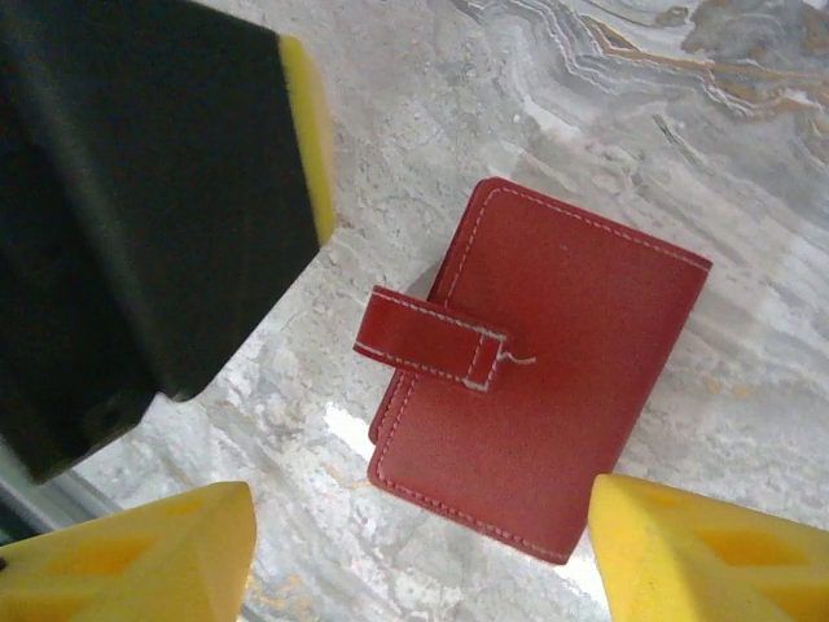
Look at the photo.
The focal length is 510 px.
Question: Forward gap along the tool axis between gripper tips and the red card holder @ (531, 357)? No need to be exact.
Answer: around 0.06 metres

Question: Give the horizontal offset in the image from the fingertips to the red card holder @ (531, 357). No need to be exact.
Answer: 0.03 metres to the right

